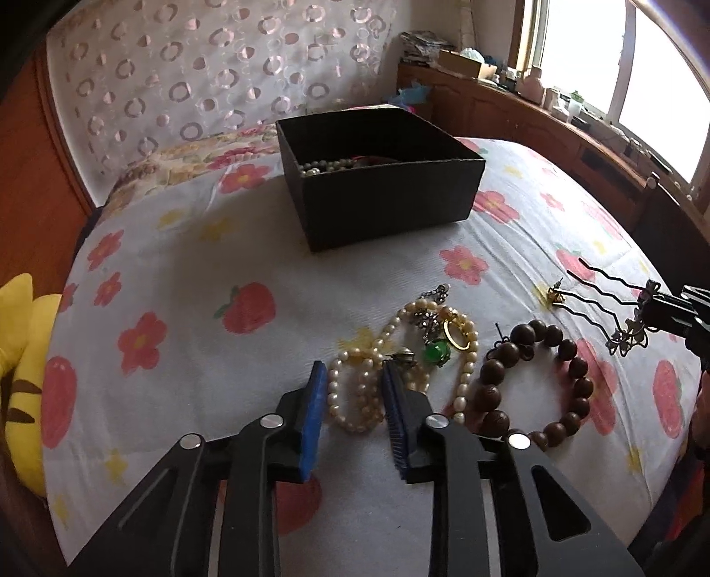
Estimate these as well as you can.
Between the black open box at (x=391, y=200) and the cluttered wooden dresser at (x=533, y=120), the one that lies farther from the camera is the cluttered wooden dresser.
The straight-line distance between the flowered bedspread at (x=200, y=355) and the cluttered wooden dresser at (x=533, y=120) is one hundred fifty-six centimetres.
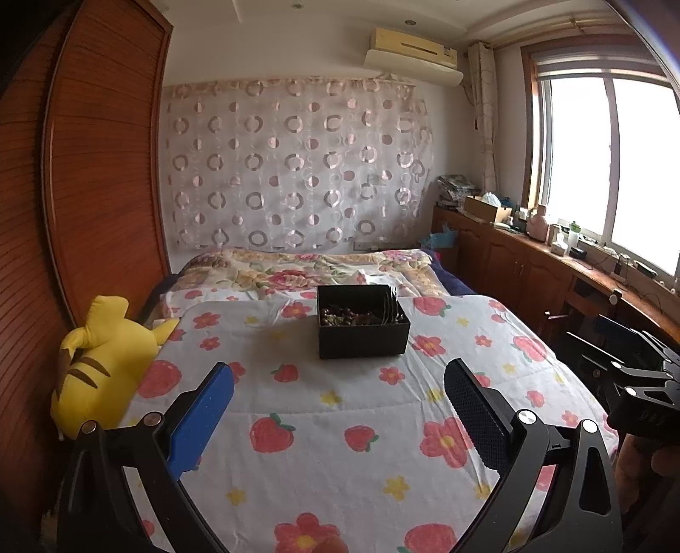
Between the flowered quilt at (x=306, y=268) and the flowered bed cover at (x=323, y=409), the one that lies farther from the camera is the flowered quilt.
The straight-line distance between the flowered bed cover at (x=323, y=409) and the flowered quilt at (x=306, y=268) is one hundred twelve centimetres.
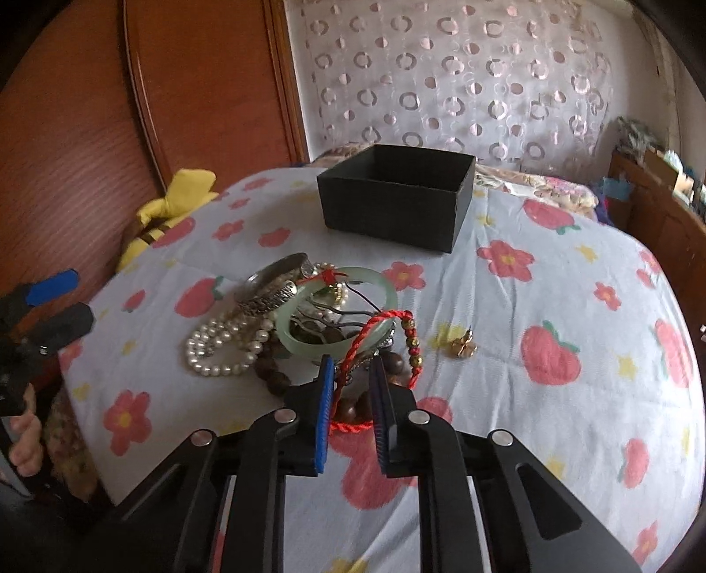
Between pixel (x=263, y=422) and pixel (x=188, y=328), the one that lies farther from the camera is pixel (x=188, y=328).
The straight-line distance between pixel (x=442, y=140) and the box at (x=392, y=206) is one hundred ninety-three centimetres.
